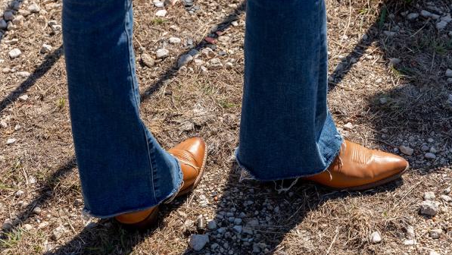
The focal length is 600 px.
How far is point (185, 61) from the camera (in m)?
2.715
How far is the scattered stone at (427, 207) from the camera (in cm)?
210.2
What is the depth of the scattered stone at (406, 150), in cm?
232.8
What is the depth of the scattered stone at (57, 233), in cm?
207.6
